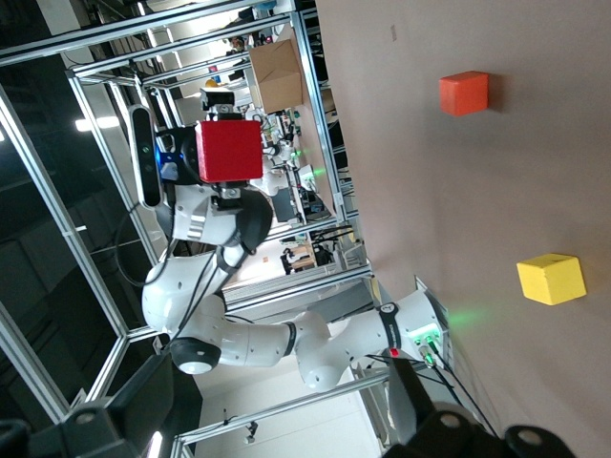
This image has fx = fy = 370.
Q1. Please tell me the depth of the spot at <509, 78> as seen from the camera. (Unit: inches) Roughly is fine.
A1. about 19 in

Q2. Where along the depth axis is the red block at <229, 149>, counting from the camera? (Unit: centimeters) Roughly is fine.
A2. about 38 cm

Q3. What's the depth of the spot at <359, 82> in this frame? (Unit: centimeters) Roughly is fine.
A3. about 112 cm

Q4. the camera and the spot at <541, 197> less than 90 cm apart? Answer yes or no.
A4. yes

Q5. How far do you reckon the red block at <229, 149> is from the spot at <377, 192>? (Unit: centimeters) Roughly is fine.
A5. about 94 cm

